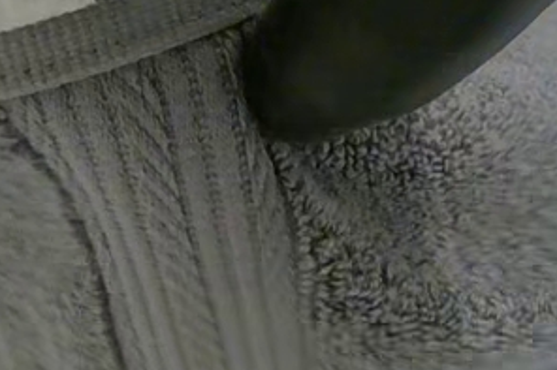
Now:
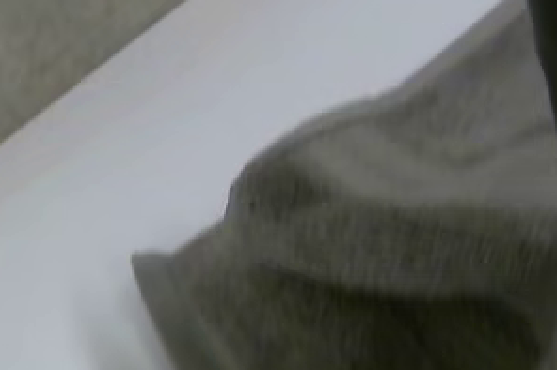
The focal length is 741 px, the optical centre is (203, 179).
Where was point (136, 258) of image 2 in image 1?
out of view
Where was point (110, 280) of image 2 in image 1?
out of view
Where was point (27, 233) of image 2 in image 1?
out of view
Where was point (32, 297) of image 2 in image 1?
out of view
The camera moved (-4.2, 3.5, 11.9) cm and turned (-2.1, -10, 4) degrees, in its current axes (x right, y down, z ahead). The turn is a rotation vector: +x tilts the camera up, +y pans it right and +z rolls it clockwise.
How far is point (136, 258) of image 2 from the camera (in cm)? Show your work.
In image 1: out of view, so can't triangulate
Depth ≈ 34.0 cm
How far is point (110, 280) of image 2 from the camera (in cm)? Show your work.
In image 1: out of view, so can't triangulate
Depth ≈ 34.7 cm
